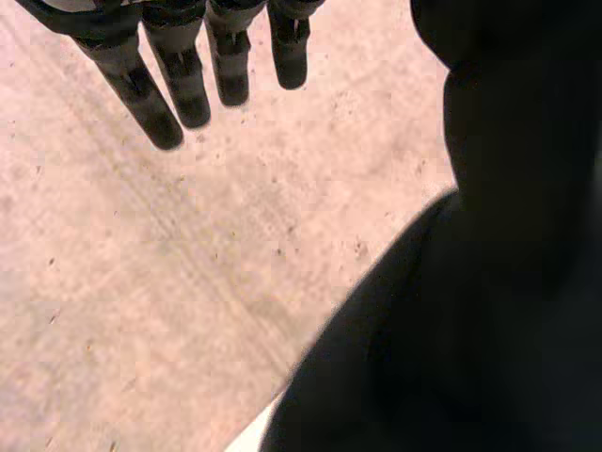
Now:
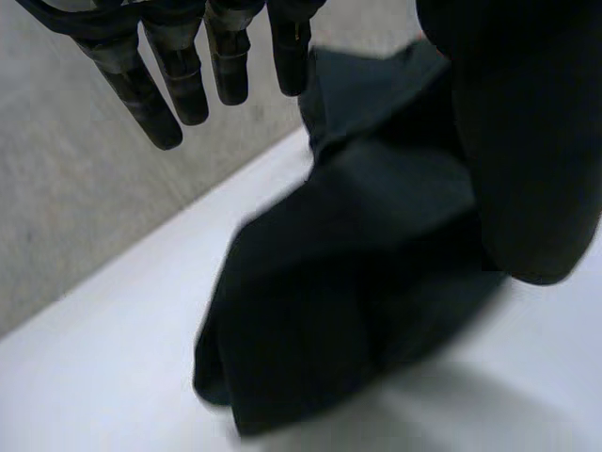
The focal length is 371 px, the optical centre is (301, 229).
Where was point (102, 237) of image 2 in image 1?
[197, 434]
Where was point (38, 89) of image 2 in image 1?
[130, 266]
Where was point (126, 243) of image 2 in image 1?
[224, 437]
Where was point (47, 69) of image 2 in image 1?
[140, 243]
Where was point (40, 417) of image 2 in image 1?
out of view
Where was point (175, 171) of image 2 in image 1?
[276, 335]
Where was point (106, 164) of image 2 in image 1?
[200, 338]
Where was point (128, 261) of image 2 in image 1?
out of view
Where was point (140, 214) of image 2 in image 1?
[240, 395]
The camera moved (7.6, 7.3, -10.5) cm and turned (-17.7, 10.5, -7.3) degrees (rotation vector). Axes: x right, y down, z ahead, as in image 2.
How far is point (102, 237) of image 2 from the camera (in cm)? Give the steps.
In image 1: (197, 434)
Lens distortion: small
Corrected for the turn = (197, 434) rotated by (17.7, -10.5, 7.3) degrees = (117, 294)
Parallax in y = 294 - 237 = 57 px
Pixels from centre = 294 - 229 = 65 px
Depth = (focal length * move down - pixels from centre * move ahead) / parallax = (371 * 7.3 - 65 * (-10.5)) / 57 = (2708.3 - (-682.5)) / 57 = 3390.8 / 57 = 59.5 cm
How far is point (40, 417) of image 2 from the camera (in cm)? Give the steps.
In image 1: out of view, so can't triangulate
Estimated depth: about 28.9 cm
